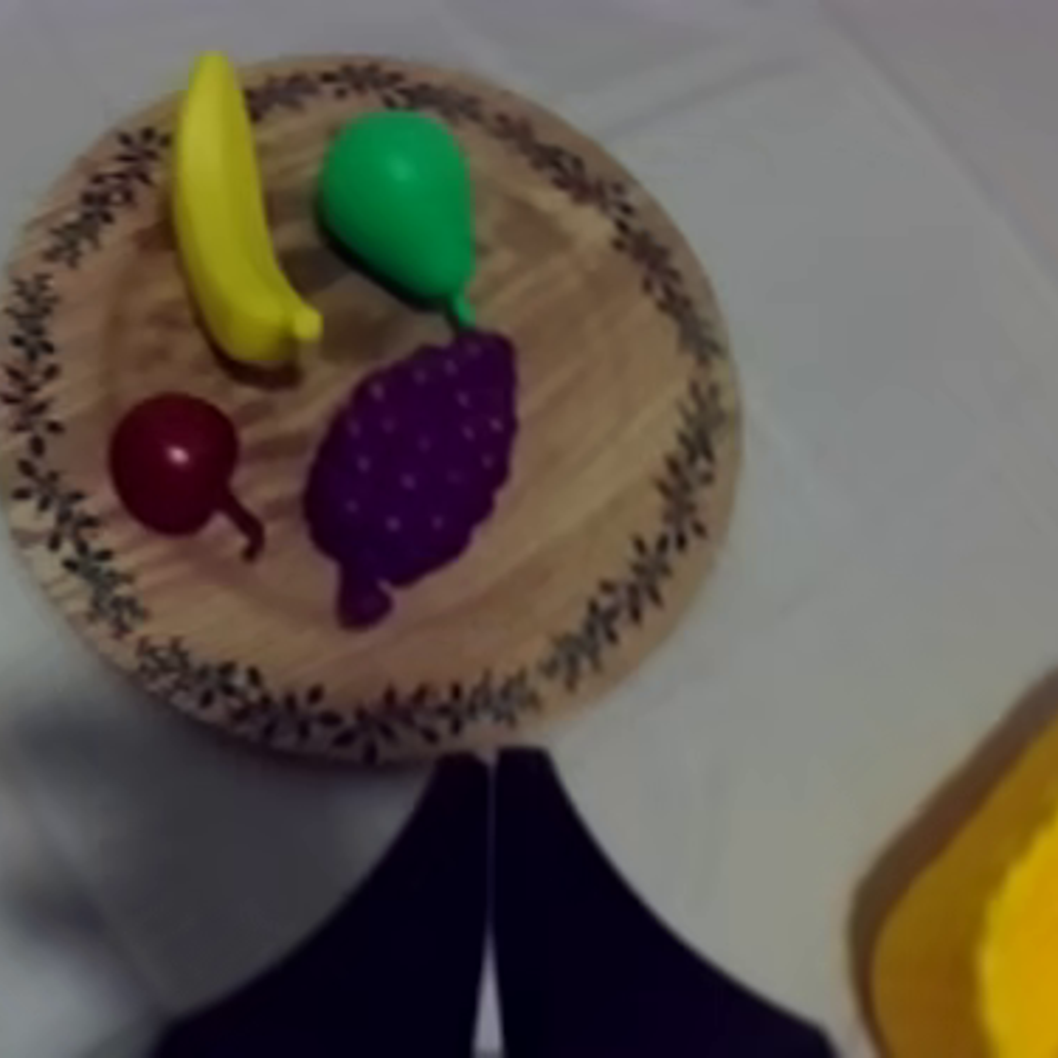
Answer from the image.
Q: how wide the pear is?
A: 64mm
Q: What is the true 3D distance from the pear at (398,206) to the board at (606,333)?
A: 110mm
Q: what depth is the pear at
A: 418mm
Q: Work out how far the board is from the camera's viewpoint.
A: 473mm
